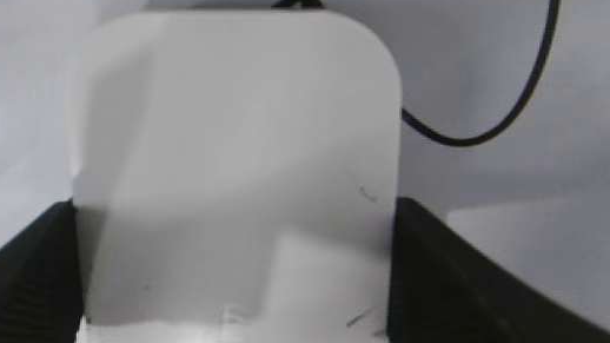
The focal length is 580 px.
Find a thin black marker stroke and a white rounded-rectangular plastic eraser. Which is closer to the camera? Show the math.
Thin black marker stroke: at (534, 81), depth ≈ 13.4 cm
White rounded-rectangular plastic eraser: at (240, 196), depth ≈ 10.9 cm
Compare the depths: 10.9 < 13.4
Closer: white rounded-rectangular plastic eraser
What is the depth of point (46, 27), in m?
0.14
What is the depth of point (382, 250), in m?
0.11
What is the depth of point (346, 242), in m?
0.11
